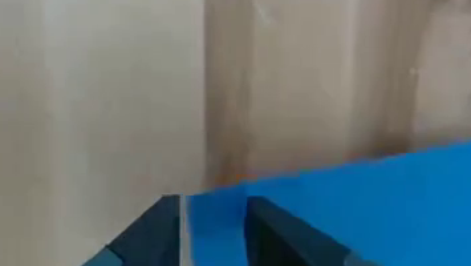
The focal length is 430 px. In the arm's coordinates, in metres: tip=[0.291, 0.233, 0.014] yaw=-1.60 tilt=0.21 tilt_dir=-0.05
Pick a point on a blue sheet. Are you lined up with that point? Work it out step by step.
Blue sheet: at (469, 216)
Spot straight below the gripper: (212, 204)
Error right in the image ≈ 0.078 m
Error up in the image ≈ -0.007 m
Image right, in the arm's axes = (cos(yaw), sin(yaw)) = (cos(-1.60), sin(-1.60)) = (-0.029, -1.000)
Image up, in the arm's axes = (-sin(yaw), cos(yaw)) = (1.000, -0.029)
Move = error right × image right + error up × image up = 0.078 × (-0.029, -1.000) + (-0.007) × (1.000, -0.029) = (-0.009, -0.078) m
Goal = tip + move = (0.291, 0.233) + (-0.009, -0.078) = (0.282, 0.155) m
Length of the move = √((-0.009)² + (-0.078)²) = 0.079 m
Lined up (within 0.02 m)? 0.079 ≥ 0.02, so no
